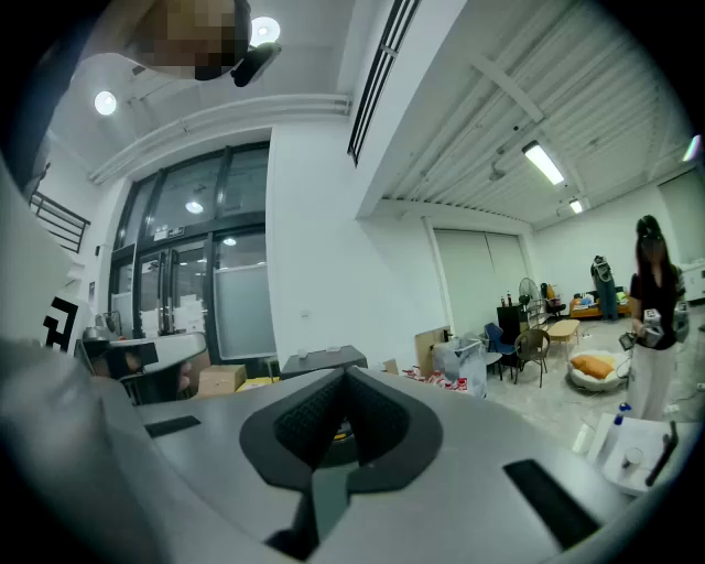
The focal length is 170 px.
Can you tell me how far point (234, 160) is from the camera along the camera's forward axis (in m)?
2.235

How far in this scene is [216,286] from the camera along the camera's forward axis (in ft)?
6.208

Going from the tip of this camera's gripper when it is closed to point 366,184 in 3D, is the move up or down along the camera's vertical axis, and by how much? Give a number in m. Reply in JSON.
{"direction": "up", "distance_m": 1.078}

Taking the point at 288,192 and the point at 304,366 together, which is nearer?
the point at 304,366

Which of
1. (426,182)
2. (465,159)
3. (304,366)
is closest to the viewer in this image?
(304,366)

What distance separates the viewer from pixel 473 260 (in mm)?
2680

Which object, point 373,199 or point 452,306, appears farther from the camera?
point 452,306

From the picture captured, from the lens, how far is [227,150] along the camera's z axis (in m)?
2.112

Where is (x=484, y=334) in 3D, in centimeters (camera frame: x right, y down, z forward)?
(225.9, 82.3, 229.7)

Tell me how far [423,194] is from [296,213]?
1.752 m

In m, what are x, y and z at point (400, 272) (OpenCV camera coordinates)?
(0.665, -0.163, 2.118)

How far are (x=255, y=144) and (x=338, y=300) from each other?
10.513 feet

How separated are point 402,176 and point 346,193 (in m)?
0.783

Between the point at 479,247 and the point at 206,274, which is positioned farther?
the point at 479,247

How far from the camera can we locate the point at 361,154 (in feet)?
4.947

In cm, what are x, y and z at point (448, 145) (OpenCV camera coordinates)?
(98.8, -138.3, 122.4)

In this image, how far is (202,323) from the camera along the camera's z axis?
173.9 cm

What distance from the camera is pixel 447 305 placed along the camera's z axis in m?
2.170

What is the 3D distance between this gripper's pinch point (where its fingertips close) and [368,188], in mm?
1775

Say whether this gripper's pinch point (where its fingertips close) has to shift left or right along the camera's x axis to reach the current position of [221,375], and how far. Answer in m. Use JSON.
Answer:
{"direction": "left", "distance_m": 1.314}

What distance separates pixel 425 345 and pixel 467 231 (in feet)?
7.778

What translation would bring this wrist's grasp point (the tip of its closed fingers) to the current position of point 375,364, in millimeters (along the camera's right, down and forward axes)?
(311, 875, 1744)

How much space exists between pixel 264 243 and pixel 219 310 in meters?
1.074

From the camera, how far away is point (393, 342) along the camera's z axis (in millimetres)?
1945

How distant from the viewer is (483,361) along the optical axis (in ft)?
5.194

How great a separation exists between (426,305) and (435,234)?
127.8 centimetres

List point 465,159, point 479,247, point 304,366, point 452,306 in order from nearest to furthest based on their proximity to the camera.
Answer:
point 304,366, point 465,159, point 452,306, point 479,247
